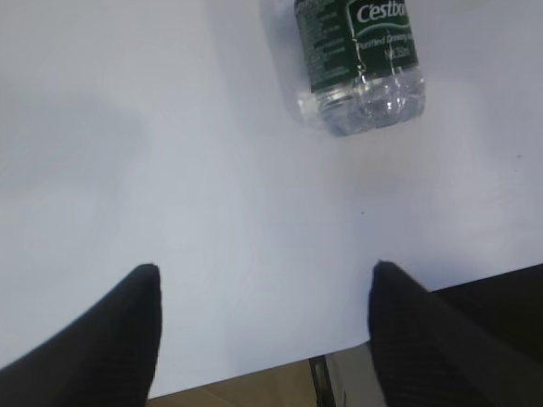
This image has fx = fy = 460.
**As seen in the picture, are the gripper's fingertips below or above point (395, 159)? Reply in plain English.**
In the picture, the gripper's fingertips are below point (395, 159).

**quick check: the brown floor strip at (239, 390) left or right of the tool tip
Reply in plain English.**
The lateral correction needed for the brown floor strip at (239, 390) is to the left.

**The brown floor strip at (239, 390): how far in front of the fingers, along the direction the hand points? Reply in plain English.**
The axial distance from the jaws to the brown floor strip at (239, 390) is 14.7cm.

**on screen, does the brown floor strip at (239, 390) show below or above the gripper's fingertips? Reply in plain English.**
The brown floor strip at (239, 390) appears below the gripper's fingertips in the image.

